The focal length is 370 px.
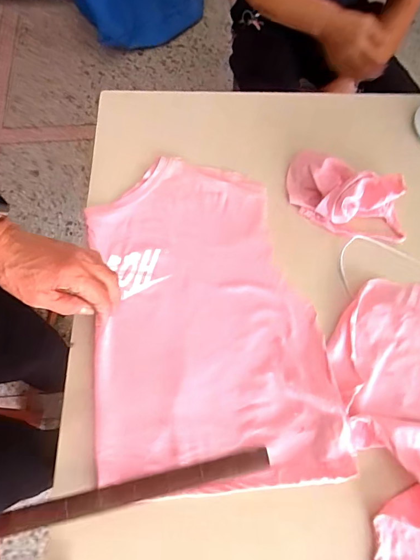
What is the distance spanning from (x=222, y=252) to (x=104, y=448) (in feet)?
0.881

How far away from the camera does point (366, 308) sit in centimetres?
46.0

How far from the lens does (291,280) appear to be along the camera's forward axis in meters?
0.473

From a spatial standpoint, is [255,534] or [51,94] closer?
[255,534]

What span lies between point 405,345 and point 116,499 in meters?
0.363

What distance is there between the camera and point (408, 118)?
1.851 ft

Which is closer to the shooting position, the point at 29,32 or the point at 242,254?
the point at 242,254

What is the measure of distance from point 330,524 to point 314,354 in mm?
180

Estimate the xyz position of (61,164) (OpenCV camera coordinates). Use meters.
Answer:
(-0.510, -0.396, 1.272)

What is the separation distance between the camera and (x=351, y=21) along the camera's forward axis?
2.139 feet

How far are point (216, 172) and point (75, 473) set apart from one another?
0.410 m

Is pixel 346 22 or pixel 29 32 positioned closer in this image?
pixel 346 22

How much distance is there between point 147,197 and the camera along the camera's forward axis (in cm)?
50.6

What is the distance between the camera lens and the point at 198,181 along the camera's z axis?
0.518 metres

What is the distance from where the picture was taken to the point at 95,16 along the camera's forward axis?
53.15 inches

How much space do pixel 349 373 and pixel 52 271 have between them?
34.3 centimetres

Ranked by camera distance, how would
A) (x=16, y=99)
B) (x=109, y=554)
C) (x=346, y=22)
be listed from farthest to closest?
(x=16, y=99) > (x=346, y=22) > (x=109, y=554)

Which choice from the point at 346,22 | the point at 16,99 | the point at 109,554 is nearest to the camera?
the point at 109,554

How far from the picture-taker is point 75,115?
1334 mm

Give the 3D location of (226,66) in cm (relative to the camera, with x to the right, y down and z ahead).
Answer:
(6.0, -79.5, 138.2)

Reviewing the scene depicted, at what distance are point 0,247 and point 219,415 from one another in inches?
11.37

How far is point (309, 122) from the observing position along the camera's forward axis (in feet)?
1.849

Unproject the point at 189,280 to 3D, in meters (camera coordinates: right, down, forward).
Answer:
(-0.027, 0.001, 0.474)
